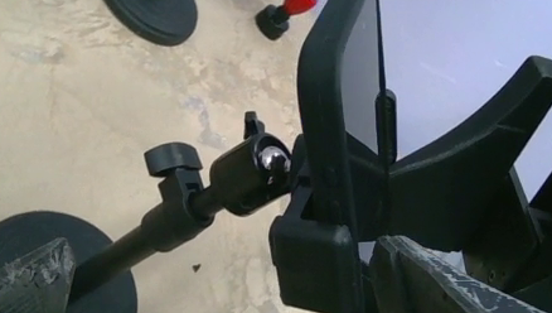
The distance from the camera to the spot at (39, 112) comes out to 38.5 centimeters.
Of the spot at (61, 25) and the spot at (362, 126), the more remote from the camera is the spot at (61, 25).
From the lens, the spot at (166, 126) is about 47.2 centimeters away.
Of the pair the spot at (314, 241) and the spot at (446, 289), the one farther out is the spot at (314, 241).
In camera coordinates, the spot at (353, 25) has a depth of 15.0 centimeters.
